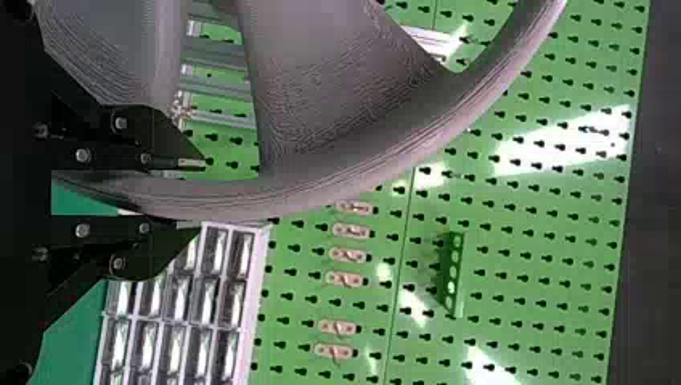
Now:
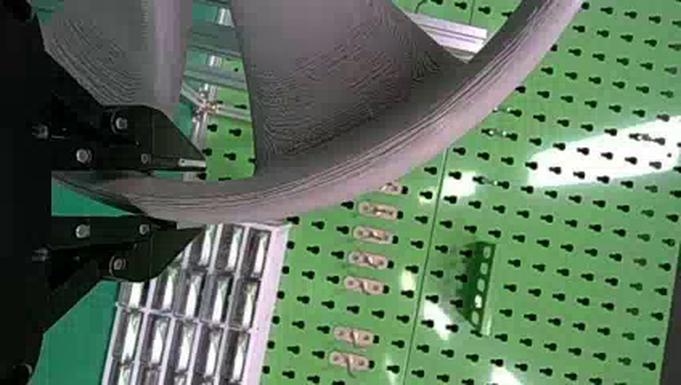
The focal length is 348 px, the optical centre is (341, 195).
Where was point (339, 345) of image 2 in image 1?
[324, 337]
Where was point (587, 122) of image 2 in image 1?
[541, 117]
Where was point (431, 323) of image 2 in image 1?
[408, 310]
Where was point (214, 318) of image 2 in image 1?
[203, 320]
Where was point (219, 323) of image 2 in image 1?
[208, 324]
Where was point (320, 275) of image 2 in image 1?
[302, 272]
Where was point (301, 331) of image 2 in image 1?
[286, 326]
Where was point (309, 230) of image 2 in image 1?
[289, 229]
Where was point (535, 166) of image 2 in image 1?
[497, 159]
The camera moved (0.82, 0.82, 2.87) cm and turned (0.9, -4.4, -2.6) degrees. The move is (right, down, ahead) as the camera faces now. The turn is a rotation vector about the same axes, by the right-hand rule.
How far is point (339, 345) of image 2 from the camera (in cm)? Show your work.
Match in image 1: (324, 337)
Lens distortion: small
Corrected for the turn = (324, 337) rotated by (-0.9, 4.4, 2.6) degrees = (344, 343)
Shift in x = 344 − 339 = 5 px, too small to triangulate
Estimated depth ≈ 63.2 cm
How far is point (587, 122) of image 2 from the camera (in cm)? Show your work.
Match in image 1: (541, 117)
Lens distortion: small
Corrected for the turn = (541, 117) rotated by (-0.9, 4.4, 2.6) degrees = (581, 129)
Shift in y = 129 − 122 = 7 px, too small to triangulate
Estimated depth ≈ 65.8 cm
